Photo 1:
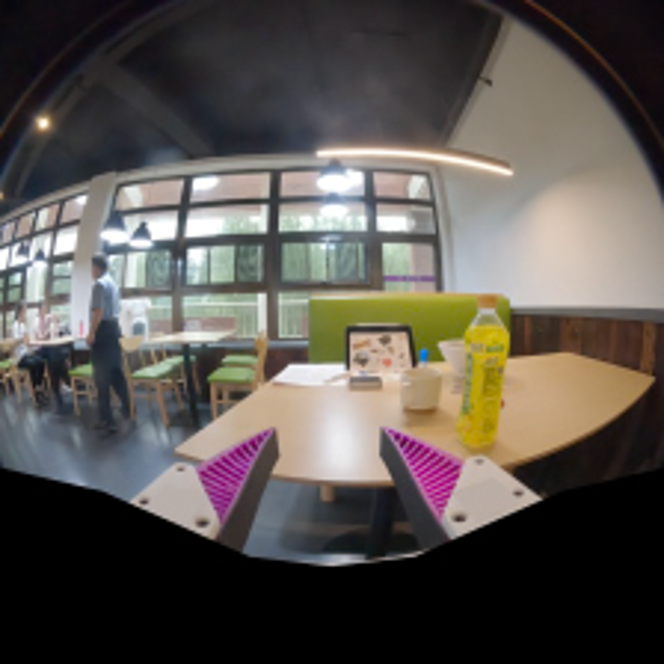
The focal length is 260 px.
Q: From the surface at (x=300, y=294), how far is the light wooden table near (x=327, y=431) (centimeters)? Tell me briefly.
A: Estimated: 300 centimetres.
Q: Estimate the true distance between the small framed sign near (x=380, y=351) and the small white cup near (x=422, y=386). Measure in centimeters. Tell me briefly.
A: approx 44 centimetres
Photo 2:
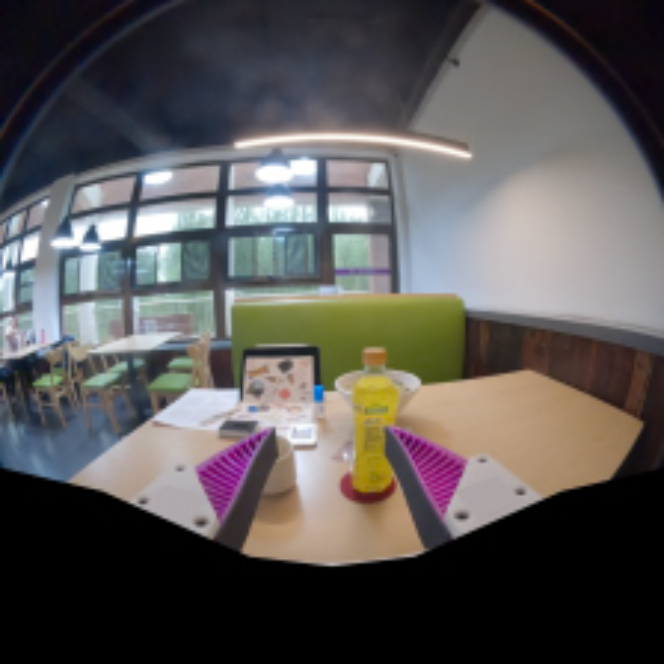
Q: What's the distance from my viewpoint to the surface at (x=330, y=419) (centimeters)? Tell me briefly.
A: Looks like 62 centimetres.
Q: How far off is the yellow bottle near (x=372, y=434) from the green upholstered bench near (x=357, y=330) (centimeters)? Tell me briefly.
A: About 104 centimetres.
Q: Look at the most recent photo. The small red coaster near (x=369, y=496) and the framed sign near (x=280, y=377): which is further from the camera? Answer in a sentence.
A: That would be the framed sign.
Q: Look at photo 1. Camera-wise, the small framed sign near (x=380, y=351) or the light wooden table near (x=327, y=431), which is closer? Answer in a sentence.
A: It looks like the light wooden table is nearer.
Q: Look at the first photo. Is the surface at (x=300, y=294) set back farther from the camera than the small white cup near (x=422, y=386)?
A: Yes.
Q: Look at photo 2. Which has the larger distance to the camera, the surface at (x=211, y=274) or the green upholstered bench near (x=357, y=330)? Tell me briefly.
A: The surface at (x=211, y=274), I'd say.
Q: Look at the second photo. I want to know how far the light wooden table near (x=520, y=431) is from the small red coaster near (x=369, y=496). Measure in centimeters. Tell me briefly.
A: Around 39 centimetres, point to point.
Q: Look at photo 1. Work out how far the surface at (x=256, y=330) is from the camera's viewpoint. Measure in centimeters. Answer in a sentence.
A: It's 332 centimetres away.
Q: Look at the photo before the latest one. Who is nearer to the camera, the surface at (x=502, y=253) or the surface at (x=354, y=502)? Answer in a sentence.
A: Pretty sure it's the surface at (x=354, y=502).
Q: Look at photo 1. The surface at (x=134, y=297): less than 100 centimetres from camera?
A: No.
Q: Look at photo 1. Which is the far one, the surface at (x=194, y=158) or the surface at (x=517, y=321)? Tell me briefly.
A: The surface at (x=194, y=158), by depth.
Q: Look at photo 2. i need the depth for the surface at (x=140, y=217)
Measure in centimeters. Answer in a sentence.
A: The camera is 252 centimetres from the surface at (x=140, y=217).
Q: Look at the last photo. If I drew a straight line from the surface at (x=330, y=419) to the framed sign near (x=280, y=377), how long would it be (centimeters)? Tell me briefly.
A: Roughly 22 centimetres in a straight line.
